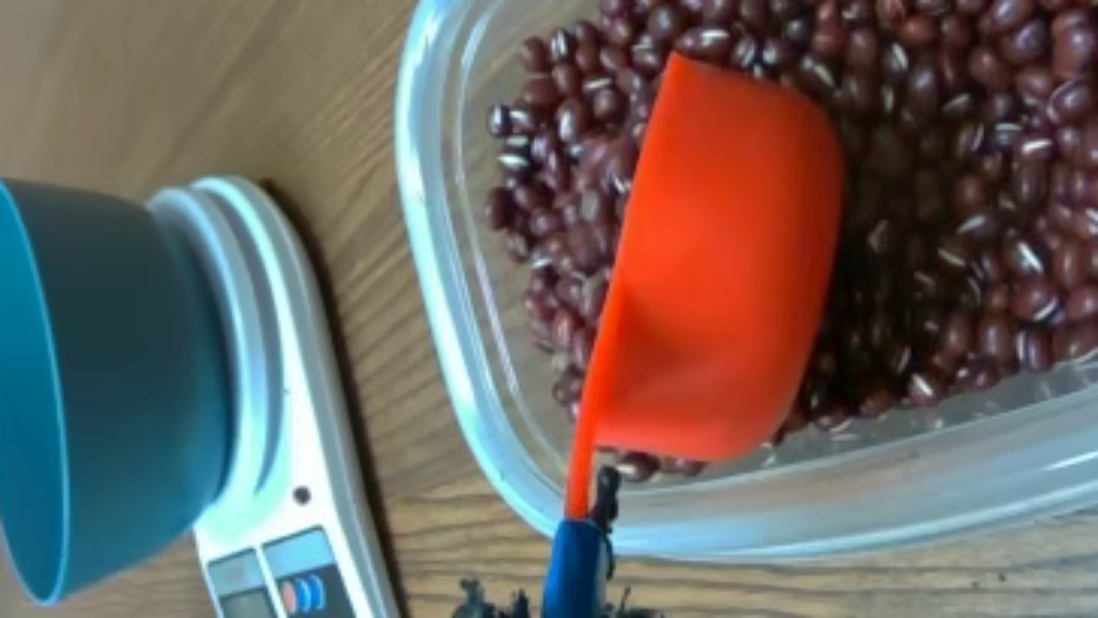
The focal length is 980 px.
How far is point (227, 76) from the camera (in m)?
0.454
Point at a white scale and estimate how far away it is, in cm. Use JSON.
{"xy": [288, 547], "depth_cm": 39.2}
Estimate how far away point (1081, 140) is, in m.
0.149
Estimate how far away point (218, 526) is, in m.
0.442
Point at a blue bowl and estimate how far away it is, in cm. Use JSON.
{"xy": [101, 405], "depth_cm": 32.4}
